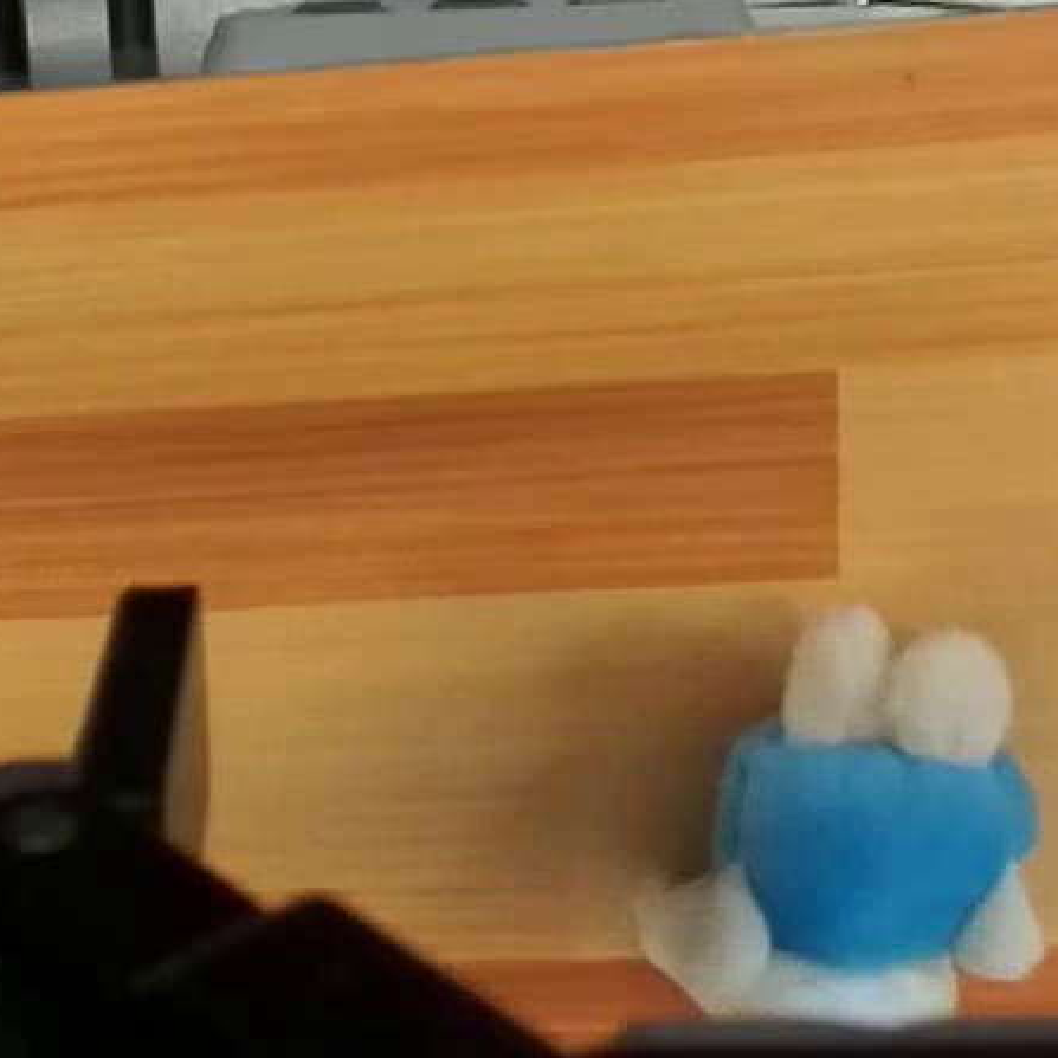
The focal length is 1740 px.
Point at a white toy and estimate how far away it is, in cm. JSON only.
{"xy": [872, 853], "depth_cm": 23.8}
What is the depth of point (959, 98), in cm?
23.4
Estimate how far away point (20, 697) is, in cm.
26.8
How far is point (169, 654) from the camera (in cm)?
13.9
